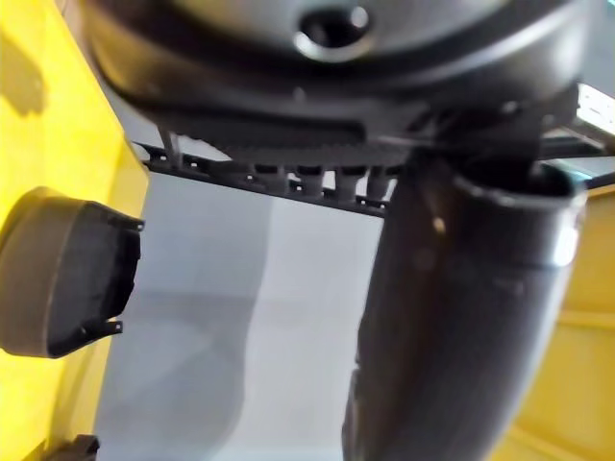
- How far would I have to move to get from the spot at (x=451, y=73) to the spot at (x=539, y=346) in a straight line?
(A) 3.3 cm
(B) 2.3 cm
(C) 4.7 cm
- C
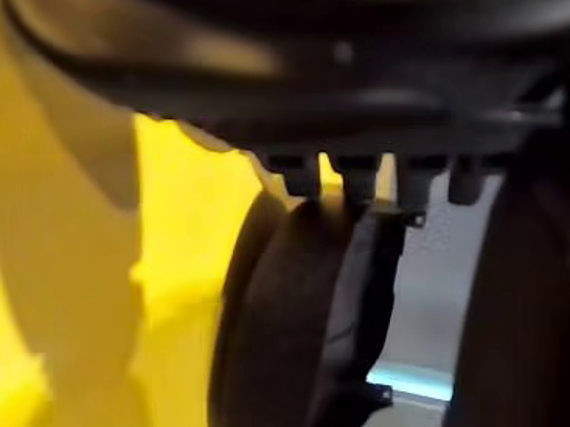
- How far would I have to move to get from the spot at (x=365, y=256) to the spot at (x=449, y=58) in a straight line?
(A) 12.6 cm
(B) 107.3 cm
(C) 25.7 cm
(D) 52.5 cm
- A
